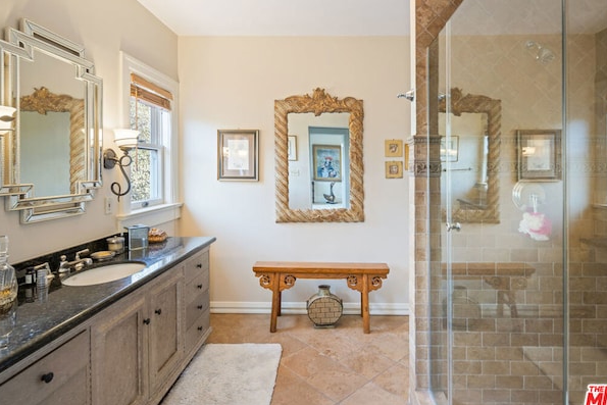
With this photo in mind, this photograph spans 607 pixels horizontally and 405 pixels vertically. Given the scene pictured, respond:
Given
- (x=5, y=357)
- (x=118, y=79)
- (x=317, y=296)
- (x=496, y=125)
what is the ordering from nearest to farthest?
(x=5, y=357), (x=496, y=125), (x=118, y=79), (x=317, y=296)

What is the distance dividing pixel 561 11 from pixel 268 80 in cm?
227

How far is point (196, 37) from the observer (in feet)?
10.2

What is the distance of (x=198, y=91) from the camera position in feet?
10.3

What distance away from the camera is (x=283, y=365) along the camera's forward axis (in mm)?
2293

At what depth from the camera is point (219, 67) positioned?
3.13 meters

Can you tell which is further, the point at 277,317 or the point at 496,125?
the point at 277,317

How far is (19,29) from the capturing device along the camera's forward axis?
1.56m

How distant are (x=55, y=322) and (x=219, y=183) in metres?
2.15

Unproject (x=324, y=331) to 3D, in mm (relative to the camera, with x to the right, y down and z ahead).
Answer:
(188, 1127, 2795)

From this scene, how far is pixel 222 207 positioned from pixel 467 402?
2.47m

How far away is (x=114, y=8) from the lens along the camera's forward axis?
225 cm

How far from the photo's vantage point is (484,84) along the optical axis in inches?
67.3

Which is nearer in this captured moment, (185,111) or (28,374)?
(28,374)

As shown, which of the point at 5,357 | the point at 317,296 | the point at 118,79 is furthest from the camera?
the point at 317,296

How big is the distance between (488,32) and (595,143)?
0.83m

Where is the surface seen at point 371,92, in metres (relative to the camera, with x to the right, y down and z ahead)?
(0.66, -1.06, 3.06)

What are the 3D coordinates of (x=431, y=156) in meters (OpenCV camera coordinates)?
(0.73, -0.26, 1.81)

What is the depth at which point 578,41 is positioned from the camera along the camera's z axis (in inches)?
65.4

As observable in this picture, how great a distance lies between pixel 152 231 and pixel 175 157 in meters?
0.97

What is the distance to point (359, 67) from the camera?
10.0 ft

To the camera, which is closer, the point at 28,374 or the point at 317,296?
the point at 28,374

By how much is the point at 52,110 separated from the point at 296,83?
1992 millimetres
